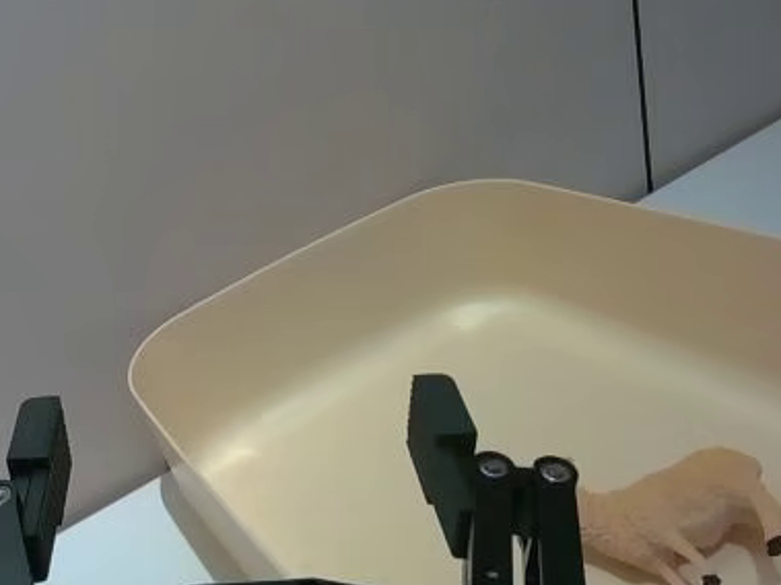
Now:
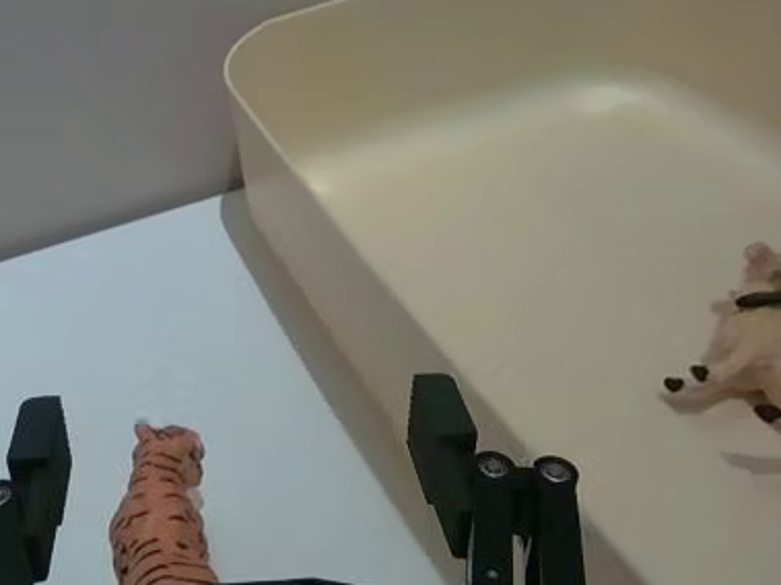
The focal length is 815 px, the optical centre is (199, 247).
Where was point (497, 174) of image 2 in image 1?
[394, 405]
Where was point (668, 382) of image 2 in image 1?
hidden
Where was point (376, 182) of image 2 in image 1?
[290, 435]
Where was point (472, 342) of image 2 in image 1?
[388, 574]
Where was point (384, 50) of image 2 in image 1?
[269, 321]
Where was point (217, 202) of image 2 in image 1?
[157, 484]
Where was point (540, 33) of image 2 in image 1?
[403, 275]
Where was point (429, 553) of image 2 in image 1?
out of view
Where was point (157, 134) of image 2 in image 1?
[89, 436]
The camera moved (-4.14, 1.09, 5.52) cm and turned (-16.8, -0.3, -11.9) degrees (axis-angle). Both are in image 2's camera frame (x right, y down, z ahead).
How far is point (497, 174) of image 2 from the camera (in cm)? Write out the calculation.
In image 1: (394, 405)
Lens distortion: small
Corrected for the turn = (394, 405) rotated by (16.8, 0.3, 11.9) degrees = (383, 202)
Disparity in x = 383 - 497 = -114 px
Pixels from centre = 383 - 199 = 184 px
Depth = (focal length * move right - pixels from centre * move ahead) / disparity = (815 * (-4.14) - 184 * 5.52) / (-114) = (-3374.1 - 1015.68) / (-114) = -4389.78 / (-114) = 38.5 cm
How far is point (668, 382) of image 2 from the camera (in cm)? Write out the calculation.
In image 1: hidden, so can't triangulate
Estimated depth: about 27.3 cm
